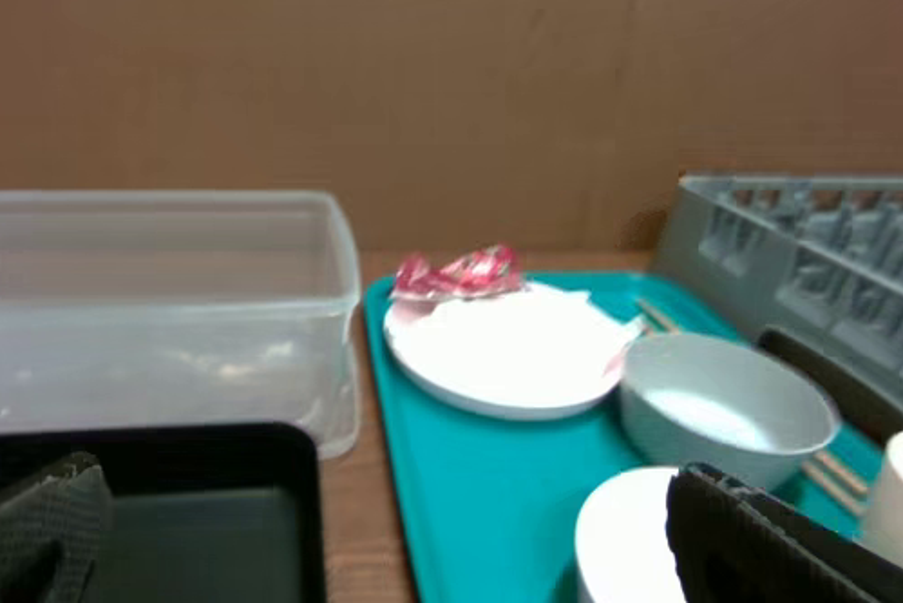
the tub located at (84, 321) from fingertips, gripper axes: Left 15.1 cm / down 7.4 cm / forward 17.9 cm
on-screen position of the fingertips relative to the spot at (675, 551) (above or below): Above
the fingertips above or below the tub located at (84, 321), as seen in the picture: Below
